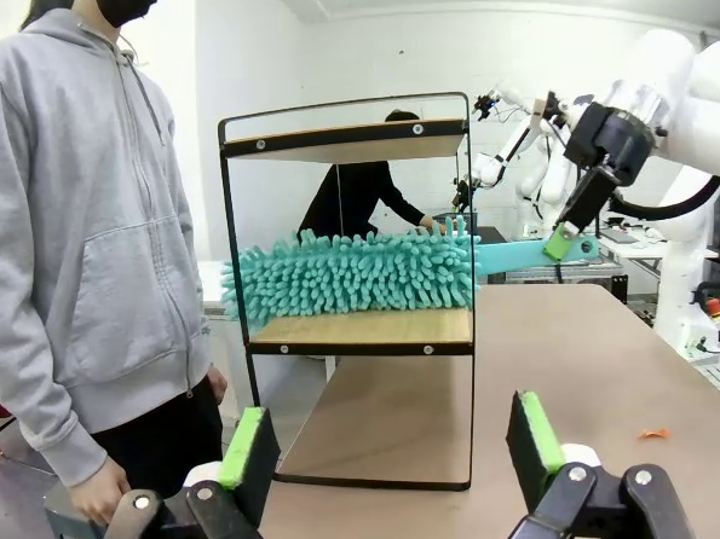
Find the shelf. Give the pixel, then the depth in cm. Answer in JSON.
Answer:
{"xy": [369, 329], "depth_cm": 39.0}

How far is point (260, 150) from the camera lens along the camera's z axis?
34.3 cm

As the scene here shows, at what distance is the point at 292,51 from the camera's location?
331.0 cm

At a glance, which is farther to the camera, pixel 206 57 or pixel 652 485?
pixel 206 57

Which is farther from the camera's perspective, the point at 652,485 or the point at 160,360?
the point at 160,360

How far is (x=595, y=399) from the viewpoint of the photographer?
0.515 m

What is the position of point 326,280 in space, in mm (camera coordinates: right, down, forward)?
(-35, 12, 456)

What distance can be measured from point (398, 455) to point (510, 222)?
10.630 ft

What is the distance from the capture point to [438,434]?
487 mm

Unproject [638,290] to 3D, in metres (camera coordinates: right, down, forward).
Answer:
(2.533, 0.180, 3.446)

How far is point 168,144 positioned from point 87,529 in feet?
2.941

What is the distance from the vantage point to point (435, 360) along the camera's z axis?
26.98 inches

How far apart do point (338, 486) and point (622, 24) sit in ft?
14.423

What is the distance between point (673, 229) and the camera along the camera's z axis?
2.675 ft

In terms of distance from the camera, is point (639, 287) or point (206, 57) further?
point (639, 287)

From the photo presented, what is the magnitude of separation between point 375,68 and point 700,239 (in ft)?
10.790

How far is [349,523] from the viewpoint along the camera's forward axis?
35.1cm

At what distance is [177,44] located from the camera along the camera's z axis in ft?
5.882
